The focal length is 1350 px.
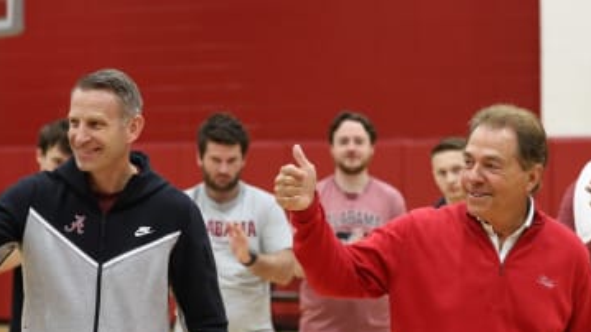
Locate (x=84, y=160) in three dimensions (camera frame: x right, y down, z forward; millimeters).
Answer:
(-600, -16, 3897)

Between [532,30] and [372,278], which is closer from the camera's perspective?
[372,278]

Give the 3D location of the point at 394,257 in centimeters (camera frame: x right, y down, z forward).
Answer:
(29, 26, 388)

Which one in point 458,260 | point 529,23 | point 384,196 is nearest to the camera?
point 458,260

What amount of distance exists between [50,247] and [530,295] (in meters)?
1.37

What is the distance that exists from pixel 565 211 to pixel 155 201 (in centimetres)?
206

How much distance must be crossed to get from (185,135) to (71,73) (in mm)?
1723

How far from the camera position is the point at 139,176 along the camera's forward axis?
13.2ft

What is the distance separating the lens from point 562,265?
3.85 m

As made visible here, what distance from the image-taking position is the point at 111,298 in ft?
12.7

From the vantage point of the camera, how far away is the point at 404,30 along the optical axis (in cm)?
1512

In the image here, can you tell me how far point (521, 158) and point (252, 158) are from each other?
38.2ft

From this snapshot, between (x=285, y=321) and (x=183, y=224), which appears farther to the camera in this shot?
(x=285, y=321)

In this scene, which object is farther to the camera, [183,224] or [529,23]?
[529,23]

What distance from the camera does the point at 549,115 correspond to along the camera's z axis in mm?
13944

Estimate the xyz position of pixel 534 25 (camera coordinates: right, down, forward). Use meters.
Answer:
(2.60, -1.53, 14.59)

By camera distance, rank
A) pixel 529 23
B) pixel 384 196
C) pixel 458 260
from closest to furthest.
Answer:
pixel 458 260, pixel 384 196, pixel 529 23

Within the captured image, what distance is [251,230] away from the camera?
6284 millimetres

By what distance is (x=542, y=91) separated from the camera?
1411 centimetres

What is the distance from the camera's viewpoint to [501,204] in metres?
3.79

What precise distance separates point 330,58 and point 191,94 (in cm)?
181

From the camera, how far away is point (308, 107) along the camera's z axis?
15.6 m

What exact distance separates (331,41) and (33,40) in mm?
3984
